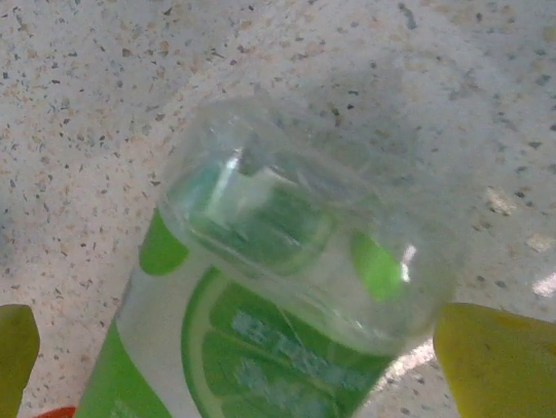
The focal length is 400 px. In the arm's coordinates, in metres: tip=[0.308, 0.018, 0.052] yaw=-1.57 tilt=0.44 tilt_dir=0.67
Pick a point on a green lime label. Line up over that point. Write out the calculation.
Green lime label: at (255, 361)
Going straight down, the gripper lands at: (234, 324)
Offset right in the picture: about 0.010 m
Offset up in the picture: about 0.003 m
Picture right, in the arm's axes = (cos(yaw), sin(yaw)) = (cos(-1.57), sin(-1.57)) = (0.001, -1.000)
Picture up, in the arm's axes = (-sin(yaw), cos(yaw)) = (1.000, 0.001)
Move = offset right * picture right + offset up * picture up = 0.010 * (0.001, -1.000) + 0.003 * (1.000, 0.001) = (0.003, -0.010) m
New position = tip + move = (0.308, 0.018) + (0.003, -0.010) = (0.311, 0.008) m
Length of the move = sqrt(0.003^2 + (-0.010)^2) = 0.010 m
Already lined up (within 0.02 m)? 0.010 < 0.02, so yes
